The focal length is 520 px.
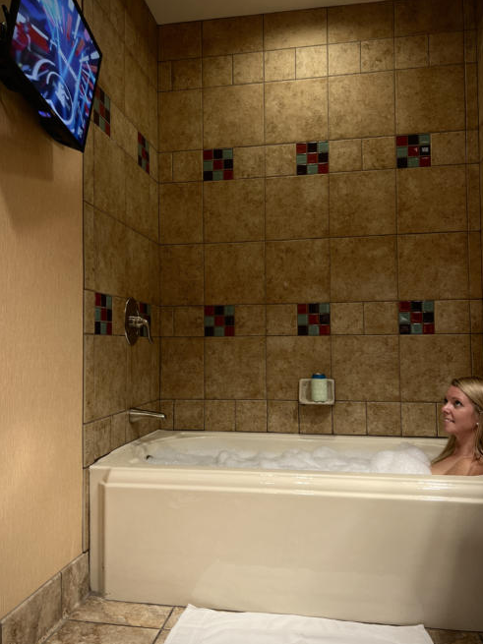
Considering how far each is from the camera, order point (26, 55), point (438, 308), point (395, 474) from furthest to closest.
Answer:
1. point (438, 308)
2. point (395, 474)
3. point (26, 55)

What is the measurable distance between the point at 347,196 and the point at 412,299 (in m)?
0.68

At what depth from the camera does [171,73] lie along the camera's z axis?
3163 mm

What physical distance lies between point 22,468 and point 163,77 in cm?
246

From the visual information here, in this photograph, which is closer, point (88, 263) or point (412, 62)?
point (88, 263)

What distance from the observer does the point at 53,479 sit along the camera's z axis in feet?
6.26

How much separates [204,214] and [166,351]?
33.1 inches

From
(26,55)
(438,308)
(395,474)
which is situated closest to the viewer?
(26,55)

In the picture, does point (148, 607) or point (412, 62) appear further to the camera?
point (412, 62)

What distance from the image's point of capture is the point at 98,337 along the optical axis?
2.26 metres

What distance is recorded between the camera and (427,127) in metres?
2.89

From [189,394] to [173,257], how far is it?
2.70 ft

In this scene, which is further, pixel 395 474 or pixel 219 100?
pixel 219 100

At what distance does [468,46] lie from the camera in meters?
2.88

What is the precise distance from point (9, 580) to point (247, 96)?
2672 millimetres

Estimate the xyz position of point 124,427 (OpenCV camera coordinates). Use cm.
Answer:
(-56, 51, 252)

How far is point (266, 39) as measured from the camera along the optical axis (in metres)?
3.05

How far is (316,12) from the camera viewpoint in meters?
2.99

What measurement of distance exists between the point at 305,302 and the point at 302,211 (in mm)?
517

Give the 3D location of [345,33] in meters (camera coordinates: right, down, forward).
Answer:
(0.59, -1.63, 2.96)

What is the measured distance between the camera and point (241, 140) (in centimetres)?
307

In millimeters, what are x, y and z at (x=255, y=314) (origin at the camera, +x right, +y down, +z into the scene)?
(79, -45, 3025)

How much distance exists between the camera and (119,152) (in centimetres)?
256
